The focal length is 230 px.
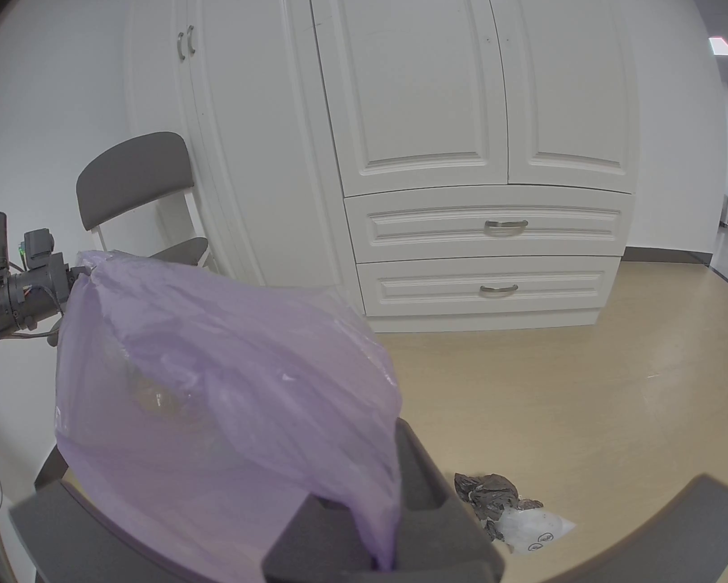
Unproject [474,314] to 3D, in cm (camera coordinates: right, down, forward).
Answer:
(33.7, 6.8, 66.1)

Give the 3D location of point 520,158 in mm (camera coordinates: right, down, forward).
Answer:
(353, -307, 424)

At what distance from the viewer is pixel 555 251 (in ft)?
1.642

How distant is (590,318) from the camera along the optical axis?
570 mm

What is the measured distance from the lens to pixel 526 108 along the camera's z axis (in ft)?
1.191

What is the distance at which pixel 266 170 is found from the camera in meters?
0.565

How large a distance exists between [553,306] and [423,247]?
44.9 centimetres

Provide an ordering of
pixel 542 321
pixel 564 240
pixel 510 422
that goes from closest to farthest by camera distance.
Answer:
1. pixel 510 422
2. pixel 564 240
3. pixel 542 321

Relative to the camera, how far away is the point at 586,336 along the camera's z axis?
21.71 inches

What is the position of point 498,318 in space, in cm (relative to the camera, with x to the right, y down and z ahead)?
(41.5, 8.2, 65.2)

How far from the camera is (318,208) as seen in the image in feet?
1.953

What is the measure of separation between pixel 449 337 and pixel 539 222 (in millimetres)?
422

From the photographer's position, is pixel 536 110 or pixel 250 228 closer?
pixel 536 110

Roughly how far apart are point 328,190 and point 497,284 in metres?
0.520

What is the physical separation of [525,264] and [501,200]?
18.9 cm

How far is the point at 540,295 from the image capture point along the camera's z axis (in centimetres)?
57.4

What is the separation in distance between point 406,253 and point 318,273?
26.9 centimetres

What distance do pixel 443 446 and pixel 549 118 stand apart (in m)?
0.762

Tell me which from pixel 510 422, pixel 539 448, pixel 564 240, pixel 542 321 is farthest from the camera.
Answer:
pixel 542 321

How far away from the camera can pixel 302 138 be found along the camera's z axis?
506mm

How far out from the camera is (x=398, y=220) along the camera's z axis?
0.566 metres

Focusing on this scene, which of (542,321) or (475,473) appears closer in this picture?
(475,473)
